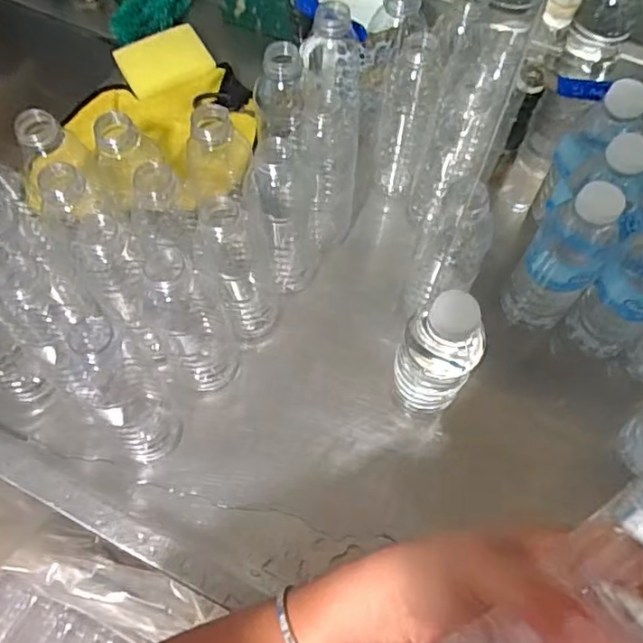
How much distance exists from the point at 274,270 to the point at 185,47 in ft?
1.064

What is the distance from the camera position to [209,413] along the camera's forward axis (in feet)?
1.761

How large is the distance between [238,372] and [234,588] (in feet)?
0.597

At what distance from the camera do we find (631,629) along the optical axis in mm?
239

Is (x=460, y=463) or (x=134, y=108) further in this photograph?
(x=134, y=108)

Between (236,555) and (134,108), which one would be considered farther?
(134,108)

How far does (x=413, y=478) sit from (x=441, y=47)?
390 mm

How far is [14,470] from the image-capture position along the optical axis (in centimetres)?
51.2

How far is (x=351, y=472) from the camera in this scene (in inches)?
20.11

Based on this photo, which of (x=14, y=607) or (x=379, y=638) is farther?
(x=14, y=607)

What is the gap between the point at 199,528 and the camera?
19.09 inches

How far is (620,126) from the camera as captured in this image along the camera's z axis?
19.35 inches

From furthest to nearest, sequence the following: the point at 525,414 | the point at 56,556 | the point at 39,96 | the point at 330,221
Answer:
the point at 39,96 → the point at 56,556 → the point at 330,221 → the point at 525,414

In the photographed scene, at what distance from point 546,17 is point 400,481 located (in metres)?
0.422

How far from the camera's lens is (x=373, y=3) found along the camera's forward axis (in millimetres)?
540

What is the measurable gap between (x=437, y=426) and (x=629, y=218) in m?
0.232

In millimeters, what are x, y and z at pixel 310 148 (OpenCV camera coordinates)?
(-10, -158, 550)

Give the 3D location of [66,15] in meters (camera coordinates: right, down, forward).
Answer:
(-0.339, -0.406, 0.800)

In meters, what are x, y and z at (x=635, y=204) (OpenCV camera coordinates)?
(0.248, -0.092, 0.476)

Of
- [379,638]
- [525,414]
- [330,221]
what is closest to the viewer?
[379,638]

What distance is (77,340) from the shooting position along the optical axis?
482mm

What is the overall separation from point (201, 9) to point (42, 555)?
728mm

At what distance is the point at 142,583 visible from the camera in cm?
75.5
